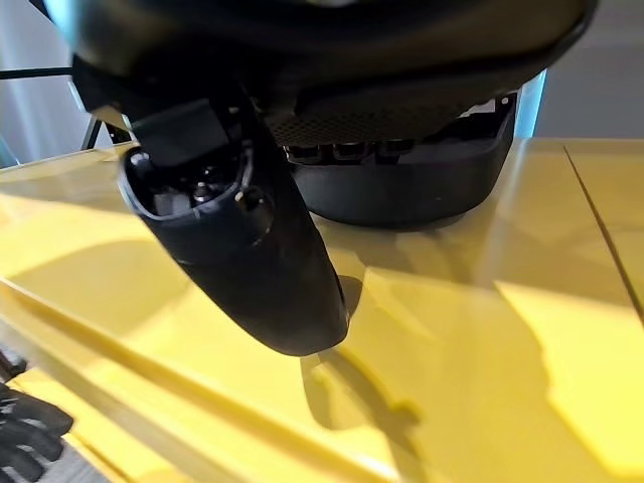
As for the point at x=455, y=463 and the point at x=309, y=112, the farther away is the point at x=455, y=463.
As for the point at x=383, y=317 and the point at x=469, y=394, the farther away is the point at x=383, y=317.
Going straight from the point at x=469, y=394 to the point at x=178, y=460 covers 10.2 centimeters.
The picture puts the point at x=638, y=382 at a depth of 10.4 centimeters.
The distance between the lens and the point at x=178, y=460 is 10.3 centimeters.
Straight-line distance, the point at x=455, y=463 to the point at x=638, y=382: 7.5 centimeters.
